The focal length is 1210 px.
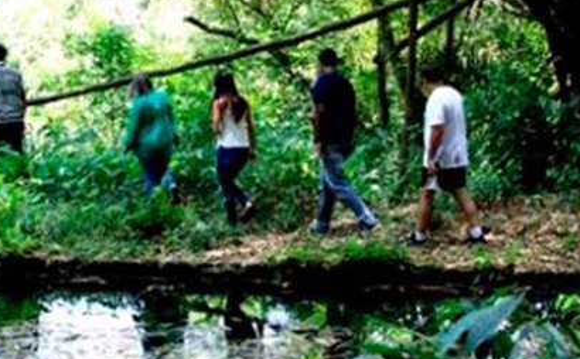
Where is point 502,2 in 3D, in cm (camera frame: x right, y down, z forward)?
(190, -159, 1078)

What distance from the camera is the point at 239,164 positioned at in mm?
9212

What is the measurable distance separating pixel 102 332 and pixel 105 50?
745 centimetres

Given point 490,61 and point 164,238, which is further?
point 490,61

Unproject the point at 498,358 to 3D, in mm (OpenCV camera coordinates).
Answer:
(618, 529, 3632)

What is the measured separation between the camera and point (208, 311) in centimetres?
700

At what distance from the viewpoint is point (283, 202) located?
9.79m

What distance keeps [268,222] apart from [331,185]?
0.91 m

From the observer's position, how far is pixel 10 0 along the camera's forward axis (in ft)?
86.3

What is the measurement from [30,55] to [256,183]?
41.2 ft

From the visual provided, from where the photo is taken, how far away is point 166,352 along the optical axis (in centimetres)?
598

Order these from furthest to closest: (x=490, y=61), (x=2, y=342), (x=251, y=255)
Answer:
(x=490, y=61) → (x=251, y=255) → (x=2, y=342)

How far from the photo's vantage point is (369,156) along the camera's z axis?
10.7m

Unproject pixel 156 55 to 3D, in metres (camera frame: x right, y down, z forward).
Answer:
(-1.62, -1.50, 14.57)

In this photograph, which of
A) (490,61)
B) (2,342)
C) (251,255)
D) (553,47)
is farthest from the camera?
(490,61)

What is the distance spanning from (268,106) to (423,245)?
540 cm

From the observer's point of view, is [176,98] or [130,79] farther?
[176,98]

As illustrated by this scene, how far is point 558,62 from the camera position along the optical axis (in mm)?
9735

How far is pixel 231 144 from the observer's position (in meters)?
9.14

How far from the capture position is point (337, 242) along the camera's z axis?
26.9 feet

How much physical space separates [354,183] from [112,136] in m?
4.31

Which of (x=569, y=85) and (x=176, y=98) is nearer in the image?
(x=569, y=85)

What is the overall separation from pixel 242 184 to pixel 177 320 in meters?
3.41
